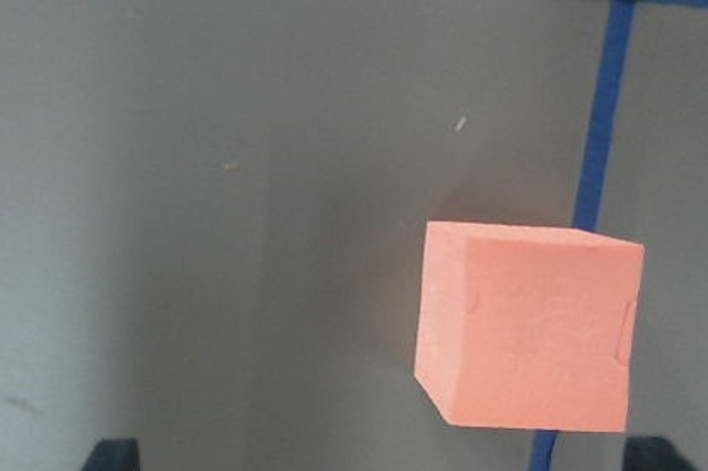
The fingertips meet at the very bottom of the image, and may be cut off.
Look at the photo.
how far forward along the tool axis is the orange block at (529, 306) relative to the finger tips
~4.0 inches
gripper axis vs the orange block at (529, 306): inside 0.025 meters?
nope
